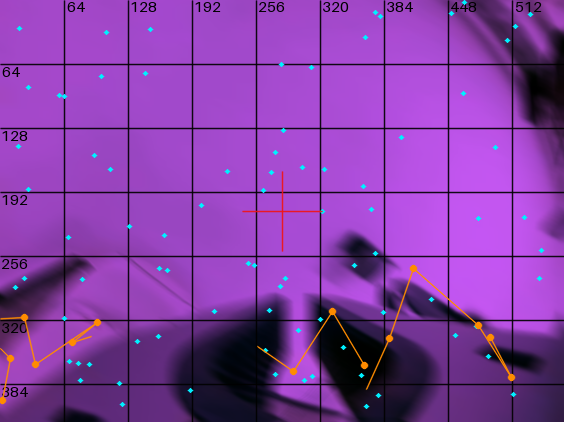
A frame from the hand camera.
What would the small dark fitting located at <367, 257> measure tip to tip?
0.191 metres.

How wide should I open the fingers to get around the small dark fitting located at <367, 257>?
0.123 metres.

